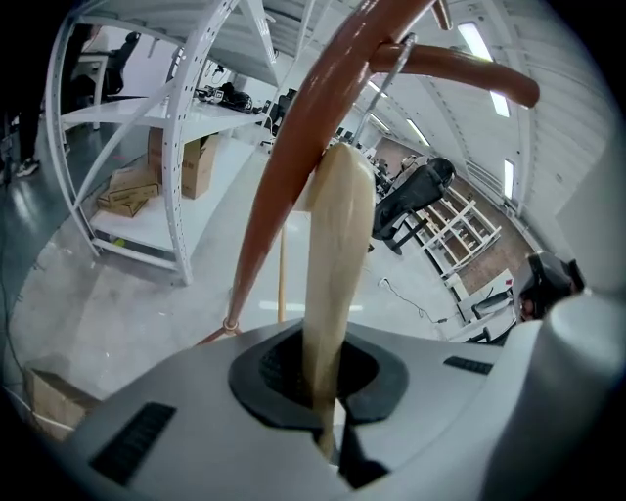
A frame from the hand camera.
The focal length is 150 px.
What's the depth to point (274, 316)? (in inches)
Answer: Approximately 26.7 inches
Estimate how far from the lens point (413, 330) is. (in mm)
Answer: Approximately 1160 millimeters
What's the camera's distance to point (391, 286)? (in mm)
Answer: Approximately 1434 millimeters
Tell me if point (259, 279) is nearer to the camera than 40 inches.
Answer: Yes
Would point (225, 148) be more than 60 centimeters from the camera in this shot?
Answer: Yes
